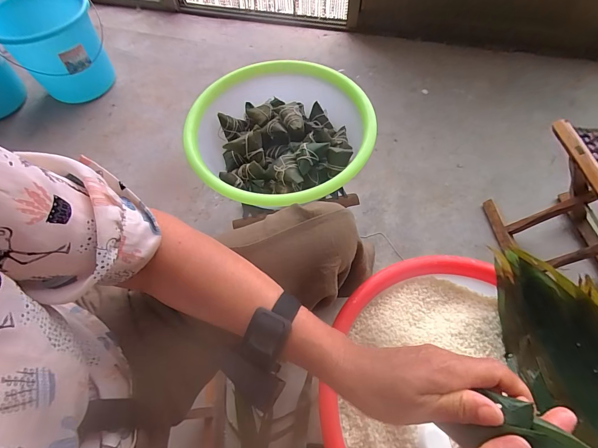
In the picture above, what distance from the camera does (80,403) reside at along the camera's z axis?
0.250m

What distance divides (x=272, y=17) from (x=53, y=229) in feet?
5.087

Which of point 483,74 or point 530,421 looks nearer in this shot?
point 530,421

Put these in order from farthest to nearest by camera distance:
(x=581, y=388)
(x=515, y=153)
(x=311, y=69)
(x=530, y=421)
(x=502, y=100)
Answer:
1. (x=502, y=100)
2. (x=515, y=153)
3. (x=311, y=69)
4. (x=581, y=388)
5. (x=530, y=421)

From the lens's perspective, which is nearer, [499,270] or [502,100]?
[499,270]

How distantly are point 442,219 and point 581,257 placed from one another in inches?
12.52

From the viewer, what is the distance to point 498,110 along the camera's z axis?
1.168 metres

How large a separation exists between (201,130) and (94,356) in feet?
1.684

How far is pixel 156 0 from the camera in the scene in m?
1.574

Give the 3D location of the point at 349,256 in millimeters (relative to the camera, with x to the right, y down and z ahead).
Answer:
(59, 37, 366)

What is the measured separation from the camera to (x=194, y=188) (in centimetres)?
101.0

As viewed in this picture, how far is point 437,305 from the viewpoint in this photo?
47.4 cm

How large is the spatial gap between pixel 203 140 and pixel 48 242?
0.537 metres

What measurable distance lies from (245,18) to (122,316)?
1553 millimetres

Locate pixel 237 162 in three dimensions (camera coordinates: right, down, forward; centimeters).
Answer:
(-13.5, -13.6, 68.8)

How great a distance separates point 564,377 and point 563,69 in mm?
1430

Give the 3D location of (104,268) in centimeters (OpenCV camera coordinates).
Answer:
(-15.0, 3.4, 24.2)

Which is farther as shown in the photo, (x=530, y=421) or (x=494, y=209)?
(x=494, y=209)

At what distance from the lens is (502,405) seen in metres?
0.232

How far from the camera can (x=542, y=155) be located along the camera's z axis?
1.039 m

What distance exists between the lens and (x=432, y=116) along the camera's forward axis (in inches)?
45.50

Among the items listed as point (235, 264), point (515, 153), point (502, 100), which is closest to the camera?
point (235, 264)

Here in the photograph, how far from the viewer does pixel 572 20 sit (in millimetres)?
1272
